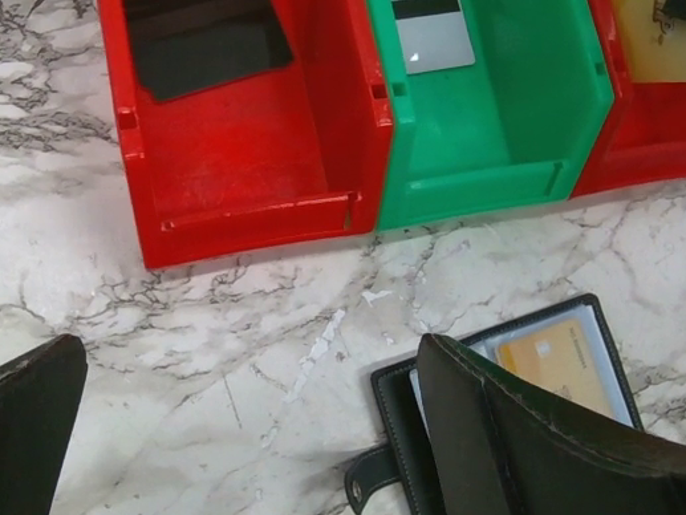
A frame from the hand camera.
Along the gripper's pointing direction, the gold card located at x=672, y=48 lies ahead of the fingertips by 17.9 centimetres.
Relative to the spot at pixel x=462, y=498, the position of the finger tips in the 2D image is higher.
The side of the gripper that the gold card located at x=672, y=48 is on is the right.
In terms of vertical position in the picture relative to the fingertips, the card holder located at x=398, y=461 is further down.
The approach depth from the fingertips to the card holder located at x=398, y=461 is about 4.0 centimetres.
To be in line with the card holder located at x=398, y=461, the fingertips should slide 7.1 centimetres right.
